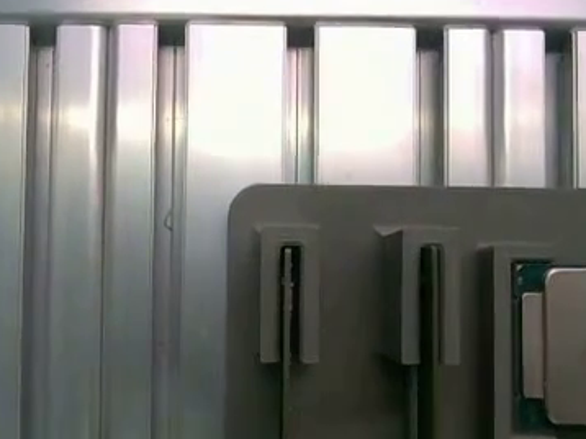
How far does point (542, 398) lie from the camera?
17.8 centimetres

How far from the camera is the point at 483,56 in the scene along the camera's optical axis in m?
0.210

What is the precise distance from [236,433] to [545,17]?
158 mm

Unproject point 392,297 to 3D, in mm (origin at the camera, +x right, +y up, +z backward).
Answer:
(27, -21, -178)

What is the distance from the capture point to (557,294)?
0.587 ft

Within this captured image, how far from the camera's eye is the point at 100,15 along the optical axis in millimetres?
202

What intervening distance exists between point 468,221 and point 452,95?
4.1 centimetres

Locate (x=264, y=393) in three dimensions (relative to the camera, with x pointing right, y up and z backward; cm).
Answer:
(-0.8, -5.0, -18.3)

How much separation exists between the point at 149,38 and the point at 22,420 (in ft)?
0.409

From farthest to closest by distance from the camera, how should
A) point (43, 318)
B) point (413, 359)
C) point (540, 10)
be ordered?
point (540, 10), point (43, 318), point (413, 359)

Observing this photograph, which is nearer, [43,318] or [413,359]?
[413,359]

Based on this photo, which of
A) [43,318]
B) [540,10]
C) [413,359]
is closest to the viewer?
[413,359]

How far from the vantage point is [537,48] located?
211mm

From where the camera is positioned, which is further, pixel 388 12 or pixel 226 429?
pixel 388 12

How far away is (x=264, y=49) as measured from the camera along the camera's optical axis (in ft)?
0.671

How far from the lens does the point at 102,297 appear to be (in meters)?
0.193

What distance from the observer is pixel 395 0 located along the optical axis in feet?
0.684

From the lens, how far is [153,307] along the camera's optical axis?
0.193 metres

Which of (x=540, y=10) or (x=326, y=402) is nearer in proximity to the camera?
(x=326, y=402)

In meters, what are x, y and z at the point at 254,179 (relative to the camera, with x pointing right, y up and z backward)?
(-0.012, 0.012, -0.199)

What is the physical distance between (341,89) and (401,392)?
93 mm

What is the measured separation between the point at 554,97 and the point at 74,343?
0.167m

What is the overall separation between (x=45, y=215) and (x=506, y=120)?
0.146 m
